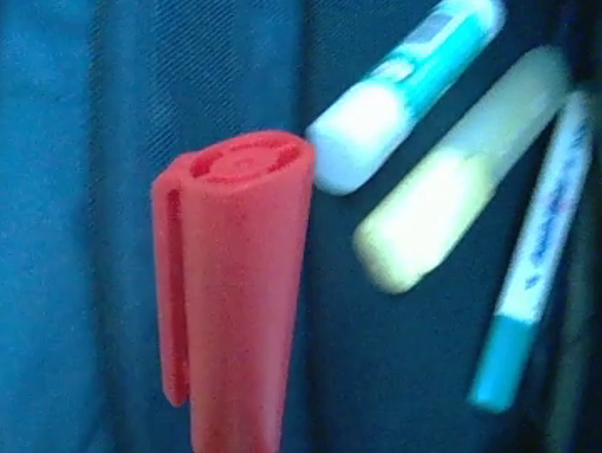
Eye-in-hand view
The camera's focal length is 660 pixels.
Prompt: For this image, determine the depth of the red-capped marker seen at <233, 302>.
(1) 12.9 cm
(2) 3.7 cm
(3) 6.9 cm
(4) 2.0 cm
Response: 3

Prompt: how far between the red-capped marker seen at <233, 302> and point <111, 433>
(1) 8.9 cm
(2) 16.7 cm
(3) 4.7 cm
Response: 1

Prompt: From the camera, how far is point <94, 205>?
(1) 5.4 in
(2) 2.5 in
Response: 1

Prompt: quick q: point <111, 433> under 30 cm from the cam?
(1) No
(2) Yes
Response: 2

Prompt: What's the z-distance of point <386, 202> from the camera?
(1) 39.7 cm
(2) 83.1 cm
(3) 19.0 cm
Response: 3

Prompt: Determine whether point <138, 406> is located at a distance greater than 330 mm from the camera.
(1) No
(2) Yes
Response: 1

